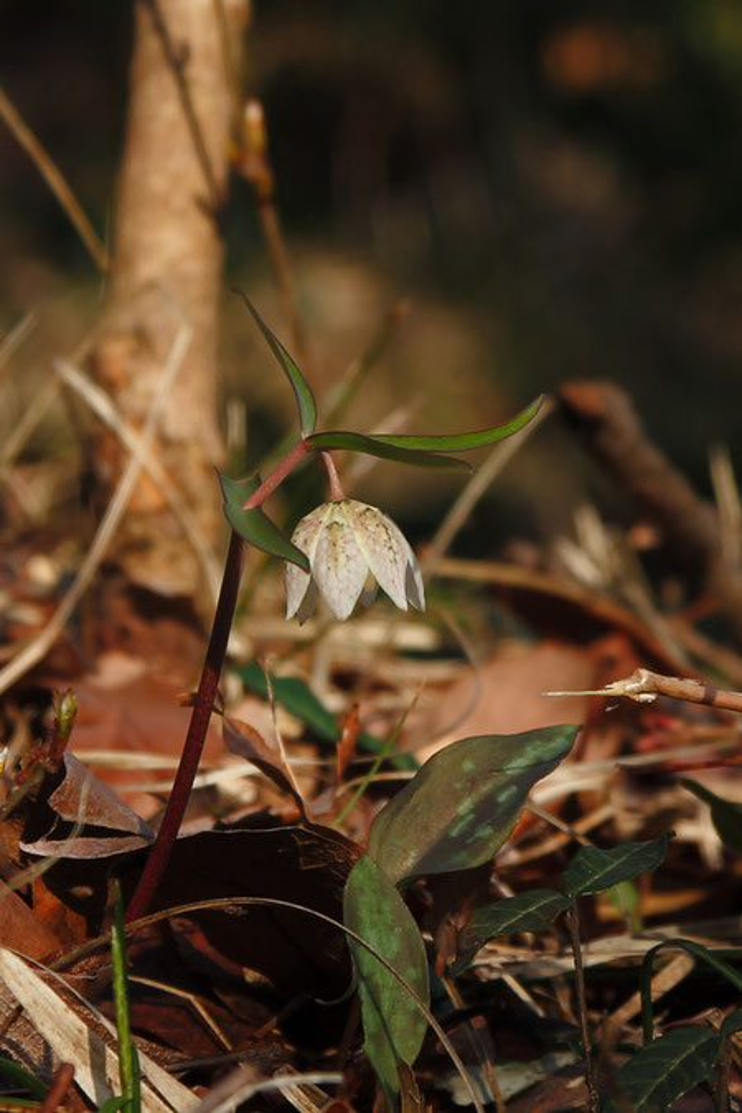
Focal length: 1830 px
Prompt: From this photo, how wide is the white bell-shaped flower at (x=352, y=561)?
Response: 1.9 cm.

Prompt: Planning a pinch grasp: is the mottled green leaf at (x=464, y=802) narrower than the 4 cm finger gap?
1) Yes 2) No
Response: 1) Yes

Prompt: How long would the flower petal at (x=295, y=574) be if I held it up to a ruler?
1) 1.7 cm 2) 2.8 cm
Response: 1) 1.7 cm

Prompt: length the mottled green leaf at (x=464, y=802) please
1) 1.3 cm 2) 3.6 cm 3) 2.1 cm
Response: 2) 3.6 cm

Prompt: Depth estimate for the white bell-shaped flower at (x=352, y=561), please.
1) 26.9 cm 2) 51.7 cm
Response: 1) 26.9 cm

